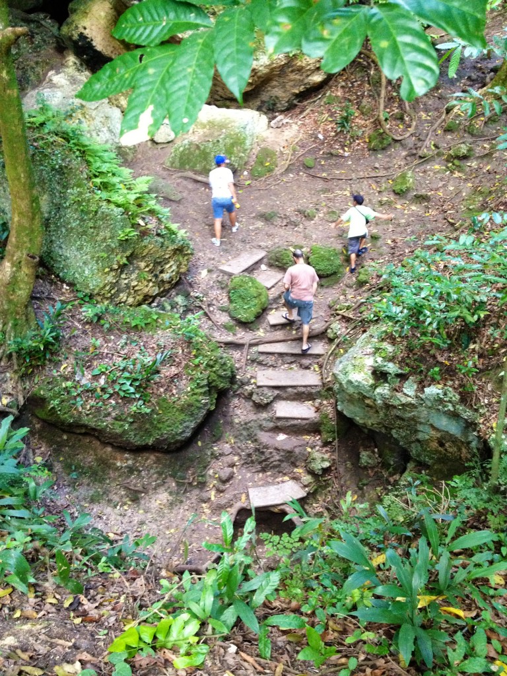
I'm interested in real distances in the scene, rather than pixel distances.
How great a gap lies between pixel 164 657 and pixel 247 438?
379cm

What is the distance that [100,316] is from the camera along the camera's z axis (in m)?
6.04

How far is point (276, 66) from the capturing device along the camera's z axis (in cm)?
965

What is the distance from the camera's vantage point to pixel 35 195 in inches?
206

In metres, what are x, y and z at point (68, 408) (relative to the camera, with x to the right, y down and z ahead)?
(-2.17, 0.82, 5.51)

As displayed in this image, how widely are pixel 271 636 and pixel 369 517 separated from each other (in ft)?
6.21

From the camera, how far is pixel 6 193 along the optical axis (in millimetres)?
6105

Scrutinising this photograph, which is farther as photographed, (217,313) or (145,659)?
(217,313)

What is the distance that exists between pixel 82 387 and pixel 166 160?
550cm

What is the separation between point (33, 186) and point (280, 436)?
426cm

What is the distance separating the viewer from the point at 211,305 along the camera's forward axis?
7246mm

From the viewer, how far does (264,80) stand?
9867 millimetres

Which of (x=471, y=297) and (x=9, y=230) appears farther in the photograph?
(x=9, y=230)

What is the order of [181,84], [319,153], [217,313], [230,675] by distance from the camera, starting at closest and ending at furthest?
[181,84]
[230,675]
[217,313]
[319,153]

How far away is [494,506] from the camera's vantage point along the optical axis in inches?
145

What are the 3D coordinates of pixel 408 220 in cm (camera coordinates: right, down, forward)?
(260, -198, 788)

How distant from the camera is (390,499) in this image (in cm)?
440

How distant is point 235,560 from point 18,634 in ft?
4.49

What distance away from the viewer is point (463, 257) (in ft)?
18.4

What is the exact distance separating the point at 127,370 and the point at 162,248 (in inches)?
73.7

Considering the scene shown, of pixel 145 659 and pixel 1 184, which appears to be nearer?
pixel 145 659

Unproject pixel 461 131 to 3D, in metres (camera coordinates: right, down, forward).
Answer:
(3.73, -3.69, 8.41)

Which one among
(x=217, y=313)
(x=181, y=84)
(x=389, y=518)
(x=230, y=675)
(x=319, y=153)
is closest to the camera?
(x=181, y=84)
